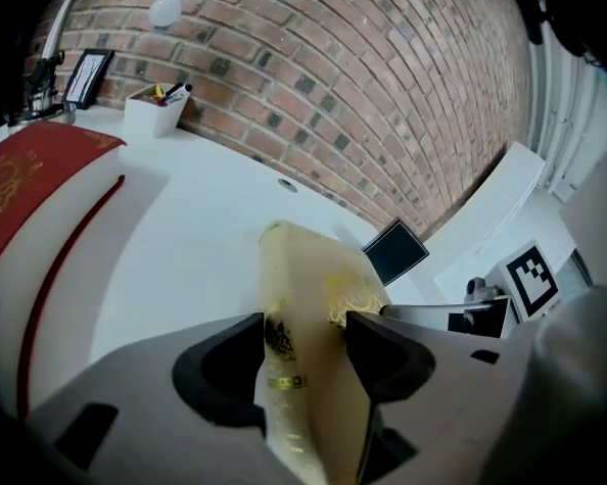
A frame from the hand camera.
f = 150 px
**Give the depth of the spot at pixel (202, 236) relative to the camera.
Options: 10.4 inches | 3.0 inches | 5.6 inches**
5.6 inches

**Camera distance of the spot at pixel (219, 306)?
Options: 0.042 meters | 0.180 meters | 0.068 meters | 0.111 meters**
0.111 meters

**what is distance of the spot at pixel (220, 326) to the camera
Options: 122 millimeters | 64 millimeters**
64 millimeters

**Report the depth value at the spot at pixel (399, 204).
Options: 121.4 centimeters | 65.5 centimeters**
65.5 centimeters

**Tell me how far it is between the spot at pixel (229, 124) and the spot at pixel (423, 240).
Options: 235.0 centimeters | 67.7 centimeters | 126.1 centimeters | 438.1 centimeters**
126.1 centimeters

